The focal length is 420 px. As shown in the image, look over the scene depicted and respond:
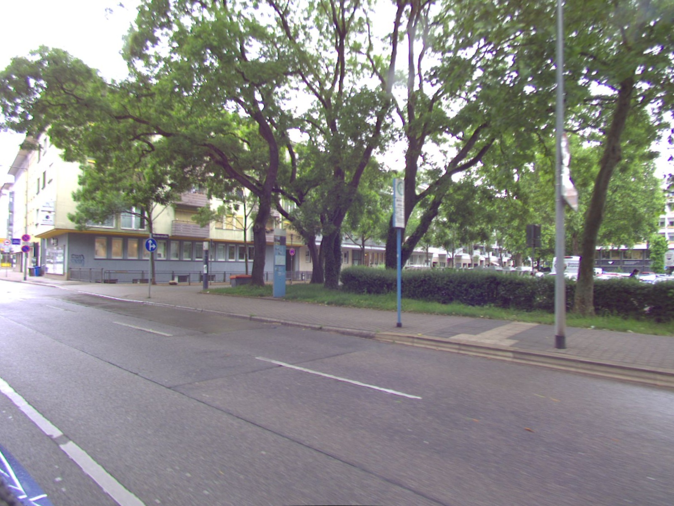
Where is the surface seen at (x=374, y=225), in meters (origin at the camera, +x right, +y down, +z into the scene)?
(3.10, -2.23, 34.78)

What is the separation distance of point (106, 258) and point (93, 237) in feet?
6.44

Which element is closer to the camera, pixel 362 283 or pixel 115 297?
pixel 362 283

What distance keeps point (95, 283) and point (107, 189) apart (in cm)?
798

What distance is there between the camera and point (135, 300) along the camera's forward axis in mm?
18364

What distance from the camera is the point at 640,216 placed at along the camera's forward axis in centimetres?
4994

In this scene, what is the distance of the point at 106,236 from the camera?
34.7 m

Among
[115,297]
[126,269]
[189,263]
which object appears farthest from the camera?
[189,263]

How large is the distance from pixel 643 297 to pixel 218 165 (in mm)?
17539

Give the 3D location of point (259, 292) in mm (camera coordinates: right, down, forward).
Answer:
(-3366, 1689, 18312)

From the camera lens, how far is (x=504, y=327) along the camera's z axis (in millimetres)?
9610

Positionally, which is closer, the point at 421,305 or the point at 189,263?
the point at 421,305

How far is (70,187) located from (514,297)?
106 feet

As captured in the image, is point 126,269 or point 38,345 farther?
point 126,269

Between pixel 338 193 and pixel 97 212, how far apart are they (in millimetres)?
15877

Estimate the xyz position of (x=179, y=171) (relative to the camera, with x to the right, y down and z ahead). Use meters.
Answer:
(-9.30, -4.69, 24.85)

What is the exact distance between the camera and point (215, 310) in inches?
544

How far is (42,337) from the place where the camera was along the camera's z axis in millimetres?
8308

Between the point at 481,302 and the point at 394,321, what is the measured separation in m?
4.71

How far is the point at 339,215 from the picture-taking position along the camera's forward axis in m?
20.0

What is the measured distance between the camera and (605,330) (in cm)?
921

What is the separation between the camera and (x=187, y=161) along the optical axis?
65.5ft

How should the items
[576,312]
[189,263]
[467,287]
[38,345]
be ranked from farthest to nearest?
[189,263] → [467,287] → [576,312] → [38,345]
